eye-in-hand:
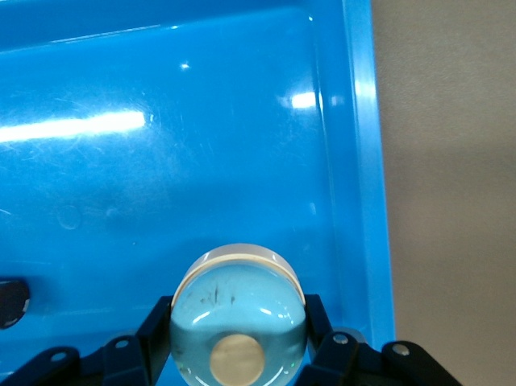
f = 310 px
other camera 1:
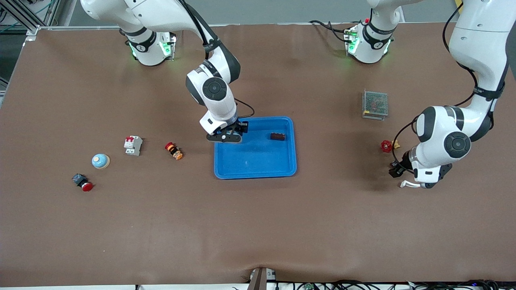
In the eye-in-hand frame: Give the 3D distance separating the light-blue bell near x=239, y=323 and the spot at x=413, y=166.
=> Estimated: 0.149 metres.
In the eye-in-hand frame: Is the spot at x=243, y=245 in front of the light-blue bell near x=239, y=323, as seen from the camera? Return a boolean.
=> false
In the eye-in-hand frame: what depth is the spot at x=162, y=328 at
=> Close to 0.131 metres.
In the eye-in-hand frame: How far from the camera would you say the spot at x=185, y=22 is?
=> Estimated at 0.184 metres.
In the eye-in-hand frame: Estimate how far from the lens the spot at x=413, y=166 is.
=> The camera is 0.197 metres from the spot at x=413, y=166.
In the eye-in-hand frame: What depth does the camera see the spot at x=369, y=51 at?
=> 0.158 metres or so.
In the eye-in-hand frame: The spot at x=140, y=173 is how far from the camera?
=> It's roughly 0.200 metres from the lens.
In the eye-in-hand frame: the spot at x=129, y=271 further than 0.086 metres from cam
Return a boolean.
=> true
